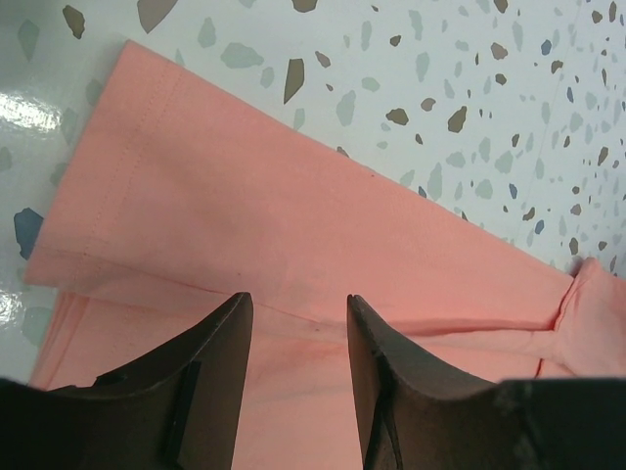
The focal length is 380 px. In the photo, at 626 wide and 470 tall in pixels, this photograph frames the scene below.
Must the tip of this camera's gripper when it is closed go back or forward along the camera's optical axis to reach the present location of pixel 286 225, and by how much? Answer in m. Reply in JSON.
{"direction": "forward", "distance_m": 0.073}

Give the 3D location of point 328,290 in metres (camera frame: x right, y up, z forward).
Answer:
(0.006, -0.033, 0.242)

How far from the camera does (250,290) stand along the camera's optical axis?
215 mm

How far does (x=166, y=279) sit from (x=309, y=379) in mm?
112

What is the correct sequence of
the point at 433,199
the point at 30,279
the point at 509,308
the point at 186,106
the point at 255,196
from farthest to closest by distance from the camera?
the point at 509,308 → the point at 433,199 → the point at 255,196 → the point at 186,106 → the point at 30,279

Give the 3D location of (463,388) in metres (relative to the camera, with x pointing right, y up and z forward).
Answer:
(0.024, -0.025, 0.064)

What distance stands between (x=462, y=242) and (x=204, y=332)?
245mm

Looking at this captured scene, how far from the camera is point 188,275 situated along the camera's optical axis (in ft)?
0.646

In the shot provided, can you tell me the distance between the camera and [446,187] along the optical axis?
0.285 metres

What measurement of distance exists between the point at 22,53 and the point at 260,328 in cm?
16.8

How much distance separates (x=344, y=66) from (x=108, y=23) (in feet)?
0.410

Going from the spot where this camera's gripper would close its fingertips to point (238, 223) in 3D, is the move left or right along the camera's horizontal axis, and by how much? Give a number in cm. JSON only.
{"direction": "left", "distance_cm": 3.6}

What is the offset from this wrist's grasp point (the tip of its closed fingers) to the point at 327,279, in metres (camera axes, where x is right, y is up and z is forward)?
(0.013, -0.002, 0.092)

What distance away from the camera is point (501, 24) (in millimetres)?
293

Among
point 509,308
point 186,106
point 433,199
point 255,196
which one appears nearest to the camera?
point 186,106

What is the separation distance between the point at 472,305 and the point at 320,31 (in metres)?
0.238

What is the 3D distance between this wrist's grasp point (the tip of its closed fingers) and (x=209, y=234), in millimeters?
76

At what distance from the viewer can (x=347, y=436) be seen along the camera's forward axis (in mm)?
266

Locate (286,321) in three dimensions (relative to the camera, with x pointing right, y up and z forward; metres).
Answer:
(-0.020, -0.050, 0.229)

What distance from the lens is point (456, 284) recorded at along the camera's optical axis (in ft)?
0.996

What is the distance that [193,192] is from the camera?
0.632ft

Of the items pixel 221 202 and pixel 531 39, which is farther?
pixel 531 39

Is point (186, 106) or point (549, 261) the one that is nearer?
point (186, 106)

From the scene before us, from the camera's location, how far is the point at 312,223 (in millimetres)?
230

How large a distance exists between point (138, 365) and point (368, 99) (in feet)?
0.683

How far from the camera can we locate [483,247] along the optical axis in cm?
31.3
